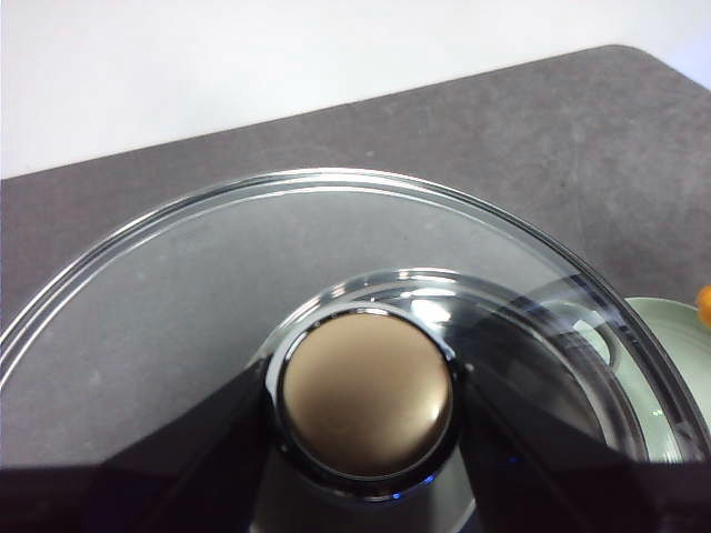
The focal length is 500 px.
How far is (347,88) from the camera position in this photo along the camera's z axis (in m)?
0.764

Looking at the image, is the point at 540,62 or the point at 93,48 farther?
the point at 540,62

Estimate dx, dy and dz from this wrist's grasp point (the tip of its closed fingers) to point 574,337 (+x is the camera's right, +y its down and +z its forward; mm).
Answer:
(72, -3, 40)

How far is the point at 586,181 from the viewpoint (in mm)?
671

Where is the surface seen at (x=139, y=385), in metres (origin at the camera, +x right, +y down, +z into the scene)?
(-0.183, 0.096, 0.412)

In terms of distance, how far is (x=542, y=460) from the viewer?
7.9cm

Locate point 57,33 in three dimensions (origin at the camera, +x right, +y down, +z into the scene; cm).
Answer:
(-33.7, -25.7, 55.5)

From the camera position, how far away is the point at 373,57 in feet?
2.447

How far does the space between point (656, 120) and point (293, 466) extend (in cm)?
85.3

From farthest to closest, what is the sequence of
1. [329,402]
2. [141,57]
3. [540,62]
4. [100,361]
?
[540,62] → [141,57] → [100,361] → [329,402]

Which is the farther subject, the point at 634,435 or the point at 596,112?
the point at 596,112

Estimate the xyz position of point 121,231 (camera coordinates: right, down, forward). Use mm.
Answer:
(-85, -13, 178)

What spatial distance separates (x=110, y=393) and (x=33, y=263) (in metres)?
0.220

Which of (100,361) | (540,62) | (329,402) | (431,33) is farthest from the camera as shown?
(540,62)

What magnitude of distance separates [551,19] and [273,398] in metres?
0.920

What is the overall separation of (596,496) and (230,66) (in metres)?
0.698

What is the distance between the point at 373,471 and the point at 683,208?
0.683 meters

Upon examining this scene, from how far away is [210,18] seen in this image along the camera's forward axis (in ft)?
2.011

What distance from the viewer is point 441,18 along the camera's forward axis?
0.750m

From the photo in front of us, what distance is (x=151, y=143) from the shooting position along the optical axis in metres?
0.693

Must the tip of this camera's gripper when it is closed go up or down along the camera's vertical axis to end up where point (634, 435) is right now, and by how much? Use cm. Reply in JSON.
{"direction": "down", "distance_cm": 2.6}

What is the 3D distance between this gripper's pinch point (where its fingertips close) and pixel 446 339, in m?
0.055

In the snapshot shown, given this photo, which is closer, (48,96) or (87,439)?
(87,439)

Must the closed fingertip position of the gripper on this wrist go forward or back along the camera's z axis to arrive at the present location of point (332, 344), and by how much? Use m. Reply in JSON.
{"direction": "back", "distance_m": 0.026}

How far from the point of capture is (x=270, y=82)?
27.72 inches

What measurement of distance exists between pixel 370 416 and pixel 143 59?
0.642 metres

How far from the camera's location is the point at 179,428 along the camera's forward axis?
9.1cm
